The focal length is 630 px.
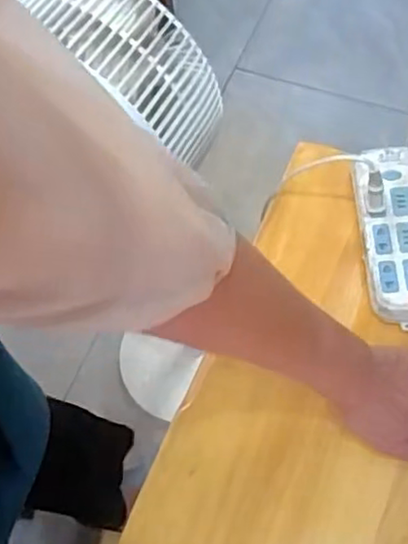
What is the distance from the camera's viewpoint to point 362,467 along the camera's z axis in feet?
1.715

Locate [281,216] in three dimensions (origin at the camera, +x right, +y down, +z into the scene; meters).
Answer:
(0.084, -0.055, 0.673)

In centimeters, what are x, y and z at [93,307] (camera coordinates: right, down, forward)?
(-4.9, 1.8, 29.9)

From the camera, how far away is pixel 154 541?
515 millimetres

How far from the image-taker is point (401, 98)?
1639 millimetres

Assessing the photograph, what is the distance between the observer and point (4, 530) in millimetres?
575

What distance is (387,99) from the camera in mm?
1650

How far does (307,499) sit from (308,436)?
0.056m

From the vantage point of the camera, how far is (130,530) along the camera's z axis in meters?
0.520

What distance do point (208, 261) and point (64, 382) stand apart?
1.082 meters

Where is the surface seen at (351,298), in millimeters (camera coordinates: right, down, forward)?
(146, 27, 609)

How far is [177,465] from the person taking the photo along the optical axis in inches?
21.64

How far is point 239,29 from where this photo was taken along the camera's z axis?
6.206 ft

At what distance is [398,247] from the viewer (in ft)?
1.952
